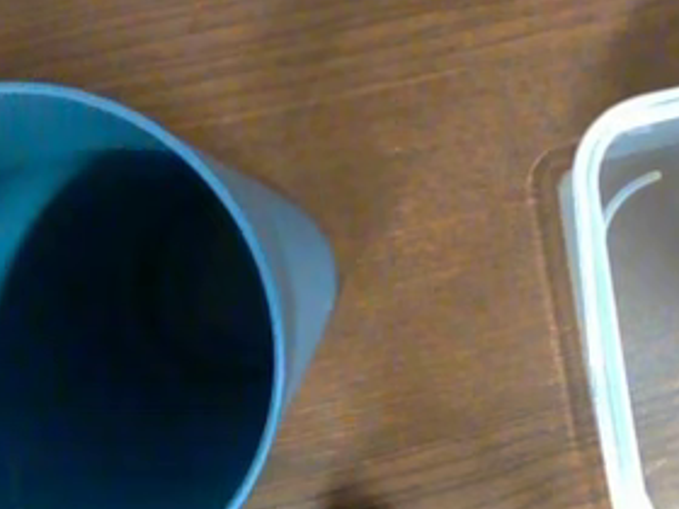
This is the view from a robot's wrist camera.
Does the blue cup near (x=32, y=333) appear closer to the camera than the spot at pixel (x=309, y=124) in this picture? yes
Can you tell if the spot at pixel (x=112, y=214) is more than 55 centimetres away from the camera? no
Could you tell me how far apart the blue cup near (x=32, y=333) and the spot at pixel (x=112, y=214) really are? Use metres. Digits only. 0.051
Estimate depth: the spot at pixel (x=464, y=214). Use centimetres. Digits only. 29.1
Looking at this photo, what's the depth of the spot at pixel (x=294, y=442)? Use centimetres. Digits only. 30.3
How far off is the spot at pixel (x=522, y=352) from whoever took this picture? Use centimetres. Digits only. 29.1
